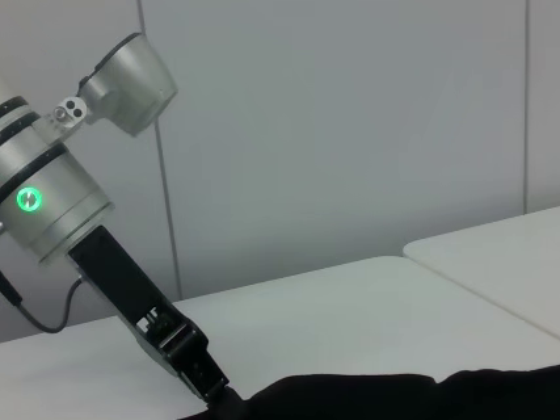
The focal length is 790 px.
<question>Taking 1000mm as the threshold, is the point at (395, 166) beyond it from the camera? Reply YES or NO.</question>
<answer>NO</answer>
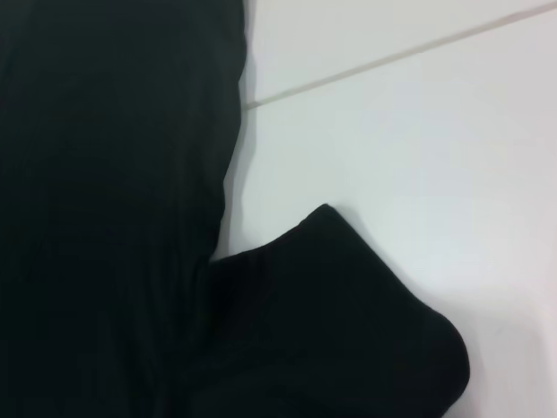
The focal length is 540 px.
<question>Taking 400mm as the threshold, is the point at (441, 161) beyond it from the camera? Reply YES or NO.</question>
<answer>NO</answer>
